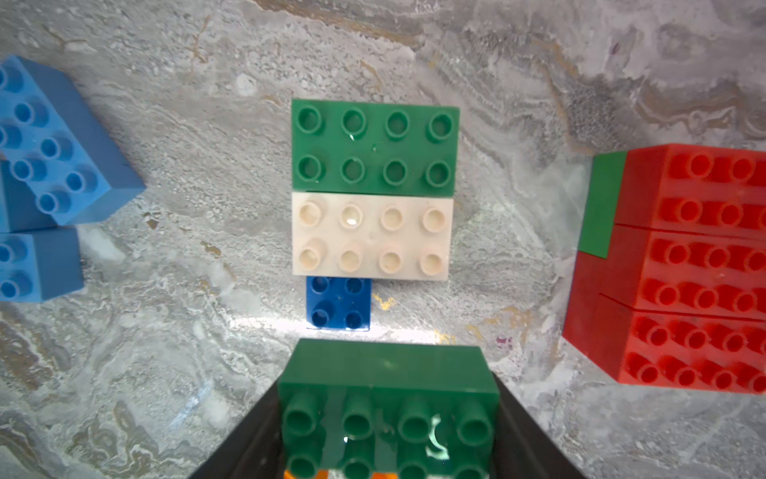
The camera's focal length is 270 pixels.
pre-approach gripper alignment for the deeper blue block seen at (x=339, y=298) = 0.9in to the left, 0.1in up
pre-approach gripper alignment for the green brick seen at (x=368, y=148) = 0.3in to the left, 2.7in up
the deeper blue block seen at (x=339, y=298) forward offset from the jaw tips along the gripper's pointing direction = 1.6in
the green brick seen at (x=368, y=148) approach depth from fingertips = 1.7in
